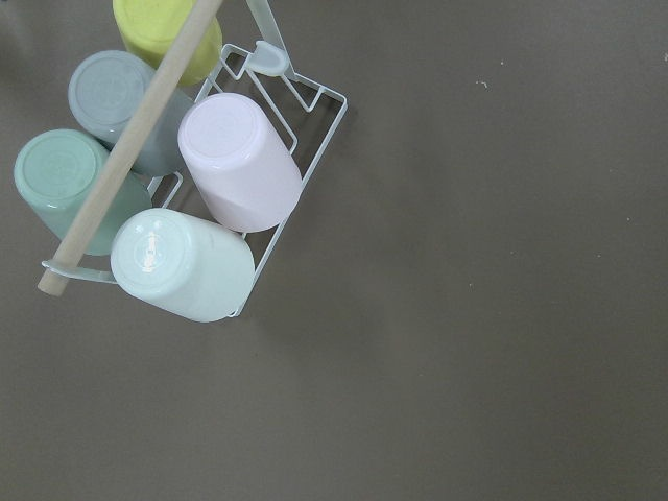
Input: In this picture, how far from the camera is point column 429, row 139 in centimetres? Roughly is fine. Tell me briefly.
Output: Estimated at 45 centimeters.
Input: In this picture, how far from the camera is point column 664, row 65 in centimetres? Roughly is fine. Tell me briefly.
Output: Estimated at 44 centimeters.
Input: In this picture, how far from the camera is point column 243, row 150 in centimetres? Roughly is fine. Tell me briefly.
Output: Estimated at 30 centimeters.
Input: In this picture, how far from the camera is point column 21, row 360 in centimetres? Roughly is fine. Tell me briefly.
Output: Estimated at 46 centimeters.
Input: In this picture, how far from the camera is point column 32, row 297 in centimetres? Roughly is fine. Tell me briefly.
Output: Estimated at 47 centimeters.
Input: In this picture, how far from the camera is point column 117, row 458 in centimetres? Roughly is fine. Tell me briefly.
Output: Estimated at 44 centimeters.
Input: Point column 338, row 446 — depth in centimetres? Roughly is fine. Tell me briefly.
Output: It's about 43 centimeters away.
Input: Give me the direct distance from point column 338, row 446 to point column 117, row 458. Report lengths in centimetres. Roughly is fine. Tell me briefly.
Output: It's about 20 centimeters.
